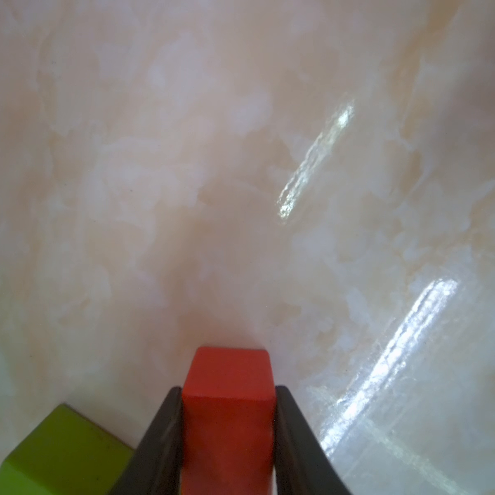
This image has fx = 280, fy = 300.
**What do the fingertips have to move, sideways, up/down and forward/back, to reach the red block @ (225, 377) in cm? Roughly is fine.**
0 cm left, 1 cm up, 0 cm back

**How far does the green column @ (60, 455) sit from the gripper fingertips?
A. 7 cm
B. 4 cm
C. 18 cm
D. 11 cm**
A

